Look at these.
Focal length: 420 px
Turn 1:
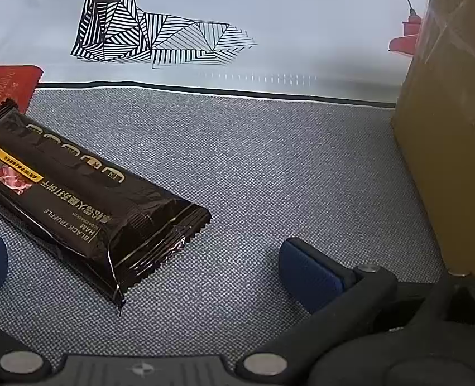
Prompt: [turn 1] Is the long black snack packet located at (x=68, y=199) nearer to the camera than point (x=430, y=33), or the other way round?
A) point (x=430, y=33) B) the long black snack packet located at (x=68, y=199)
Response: B)

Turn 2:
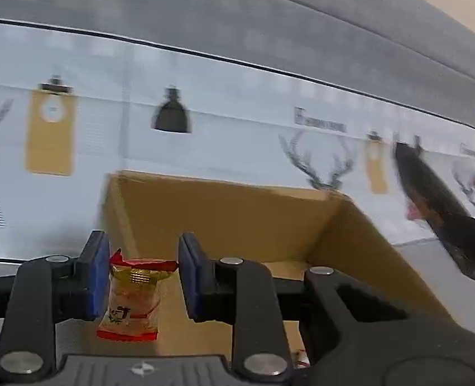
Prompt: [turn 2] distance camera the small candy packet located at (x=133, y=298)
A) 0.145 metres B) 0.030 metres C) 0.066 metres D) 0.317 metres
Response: A)

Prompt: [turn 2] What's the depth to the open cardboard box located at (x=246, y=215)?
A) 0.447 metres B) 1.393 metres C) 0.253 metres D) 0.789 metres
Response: A)

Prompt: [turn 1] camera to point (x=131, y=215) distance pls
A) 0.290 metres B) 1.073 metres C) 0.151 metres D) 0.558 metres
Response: C)

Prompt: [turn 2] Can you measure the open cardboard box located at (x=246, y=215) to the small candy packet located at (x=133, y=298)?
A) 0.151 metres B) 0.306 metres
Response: B)

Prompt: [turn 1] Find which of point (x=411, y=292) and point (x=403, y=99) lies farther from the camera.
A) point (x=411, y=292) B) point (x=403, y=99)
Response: B)

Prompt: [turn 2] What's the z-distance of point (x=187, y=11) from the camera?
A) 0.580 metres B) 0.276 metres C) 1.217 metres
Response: A)

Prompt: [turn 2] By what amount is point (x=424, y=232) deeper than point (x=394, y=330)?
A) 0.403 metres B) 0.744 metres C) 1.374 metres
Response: B)

